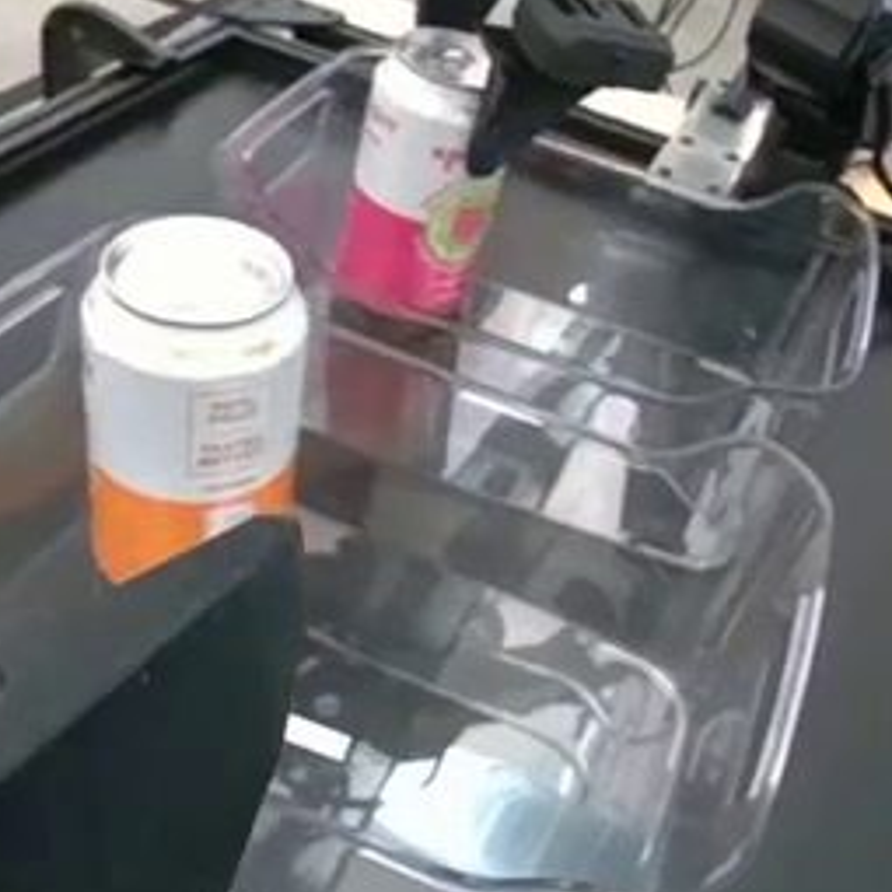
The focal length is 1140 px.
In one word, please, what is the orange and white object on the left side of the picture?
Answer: Can
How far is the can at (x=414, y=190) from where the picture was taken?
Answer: The camera is 491 millimetres from the can at (x=414, y=190).
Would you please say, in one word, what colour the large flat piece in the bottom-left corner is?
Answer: Black
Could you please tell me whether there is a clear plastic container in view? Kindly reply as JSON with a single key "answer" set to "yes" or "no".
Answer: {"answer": "yes"}
